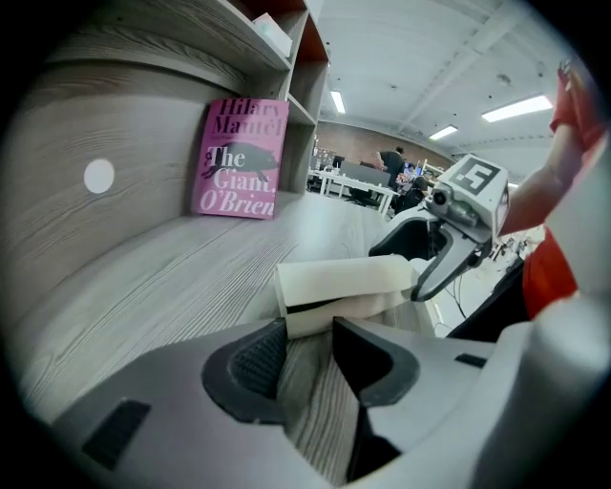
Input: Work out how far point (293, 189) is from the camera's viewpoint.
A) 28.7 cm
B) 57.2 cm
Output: B
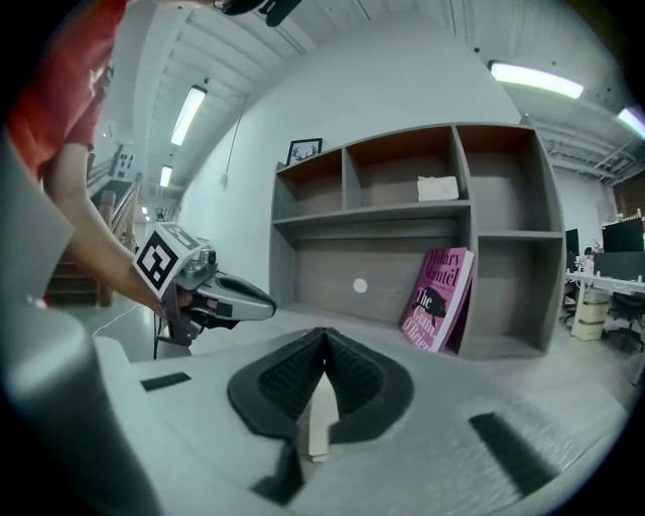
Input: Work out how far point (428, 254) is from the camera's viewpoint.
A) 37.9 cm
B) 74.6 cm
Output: A
